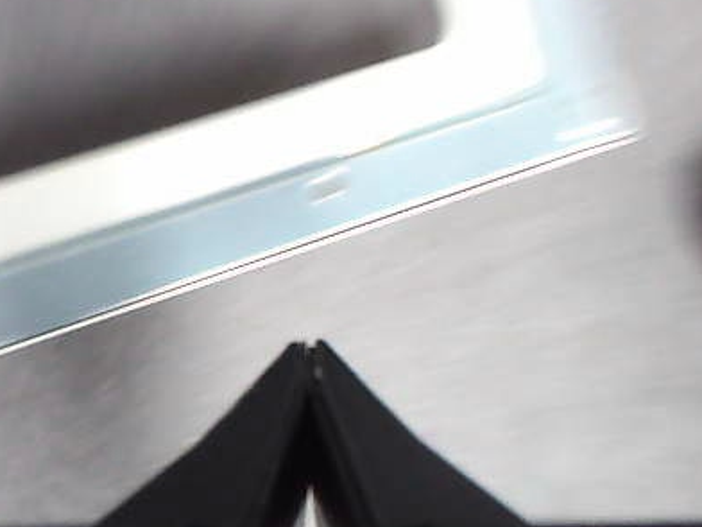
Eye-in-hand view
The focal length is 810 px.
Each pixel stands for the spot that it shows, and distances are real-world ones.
Q: From point (147, 493), how far is point (242, 425)?
A: 1.7 centimetres.
Q: From the door at (171, 223), how far is point (695, 131)?
A: 19.5 centimetres.
Q: From point (85, 164), how far is point (391, 395)?
A: 13.1 centimetres.
Q: From point (699, 316), how far is point (187, 45)?
A: 20.6 centimetres.
Q: Tell me if point (85, 164) is nearer to the camera than 40 centimetres.
A: Yes.
Q: If I'm looking through this camera, how far away is the door at (171, 223)?
A: 21.8 centimetres.
Q: How far off is point (695, 131) from whoever took this picture?
A: 30.0 centimetres.
Q: Which is the far one, point (187, 45) or point (242, 425)?
A: Point (187, 45).
